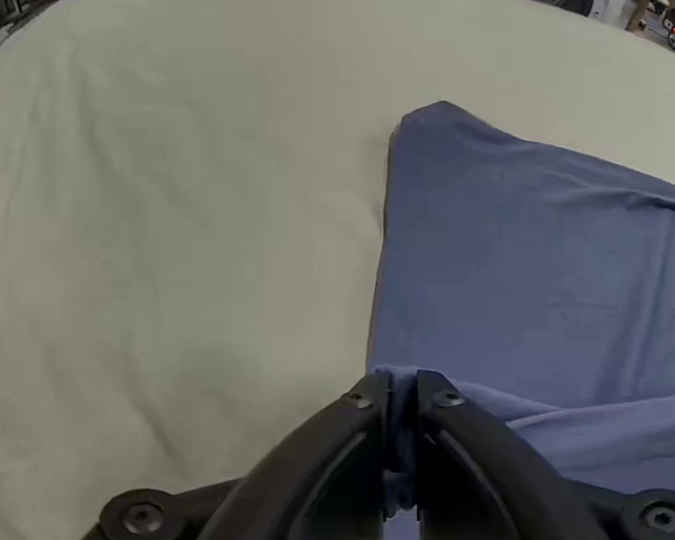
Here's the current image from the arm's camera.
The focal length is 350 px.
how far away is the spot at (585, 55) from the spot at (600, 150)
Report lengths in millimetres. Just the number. 294
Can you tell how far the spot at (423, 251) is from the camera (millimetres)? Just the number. 224
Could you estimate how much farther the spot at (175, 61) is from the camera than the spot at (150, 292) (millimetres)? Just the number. 126
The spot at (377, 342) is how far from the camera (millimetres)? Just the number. 198
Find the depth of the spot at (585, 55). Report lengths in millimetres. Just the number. 410
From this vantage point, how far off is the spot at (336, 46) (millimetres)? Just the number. 357
